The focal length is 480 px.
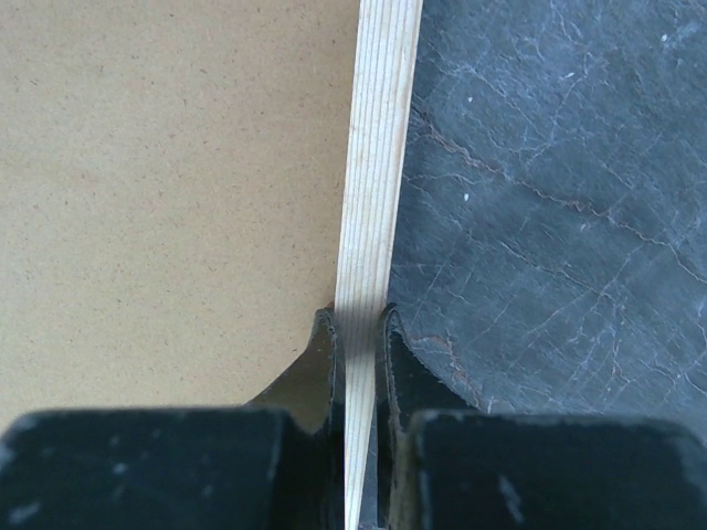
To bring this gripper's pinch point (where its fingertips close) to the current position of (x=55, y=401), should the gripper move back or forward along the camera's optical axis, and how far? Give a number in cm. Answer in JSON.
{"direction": "forward", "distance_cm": 2.4}

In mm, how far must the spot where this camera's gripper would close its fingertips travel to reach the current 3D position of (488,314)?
45

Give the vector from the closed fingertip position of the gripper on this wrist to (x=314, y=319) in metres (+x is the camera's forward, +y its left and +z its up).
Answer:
(0.010, 0.016, -0.001)

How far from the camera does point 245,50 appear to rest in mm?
136

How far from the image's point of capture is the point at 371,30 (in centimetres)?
12.7

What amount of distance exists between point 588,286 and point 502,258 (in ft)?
0.103

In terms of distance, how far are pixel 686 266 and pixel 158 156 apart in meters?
0.173

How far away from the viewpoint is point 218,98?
0.459 ft

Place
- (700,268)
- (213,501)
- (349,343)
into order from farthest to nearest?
1. (700,268)
2. (349,343)
3. (213,501)

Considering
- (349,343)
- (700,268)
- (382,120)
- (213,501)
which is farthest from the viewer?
(700,268)

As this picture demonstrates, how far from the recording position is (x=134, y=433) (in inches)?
1.34

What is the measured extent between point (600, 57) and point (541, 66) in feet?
0.055

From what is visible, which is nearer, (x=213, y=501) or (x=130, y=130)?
(x=213, y=501)

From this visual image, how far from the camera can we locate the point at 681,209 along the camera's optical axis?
148 millimetres

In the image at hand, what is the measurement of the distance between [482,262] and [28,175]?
145mm

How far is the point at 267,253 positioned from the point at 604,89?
0.113m

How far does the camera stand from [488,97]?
140 mm

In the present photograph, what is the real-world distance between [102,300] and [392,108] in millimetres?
114

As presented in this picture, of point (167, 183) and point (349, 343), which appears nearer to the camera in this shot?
point (349, 343)

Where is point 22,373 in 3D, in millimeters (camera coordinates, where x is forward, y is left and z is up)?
(170, 116, -38)

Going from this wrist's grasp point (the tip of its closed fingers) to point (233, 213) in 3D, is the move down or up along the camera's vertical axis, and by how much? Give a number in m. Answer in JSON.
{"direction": "up", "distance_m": 0.033}

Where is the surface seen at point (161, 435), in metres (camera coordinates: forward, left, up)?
(0.034, 0.013, -0.012)

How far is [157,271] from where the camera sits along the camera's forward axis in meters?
0.158

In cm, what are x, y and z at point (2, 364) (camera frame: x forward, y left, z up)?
(16.9, 12.2, -3.5)

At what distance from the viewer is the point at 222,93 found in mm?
139

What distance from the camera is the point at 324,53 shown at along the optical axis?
0.443ft
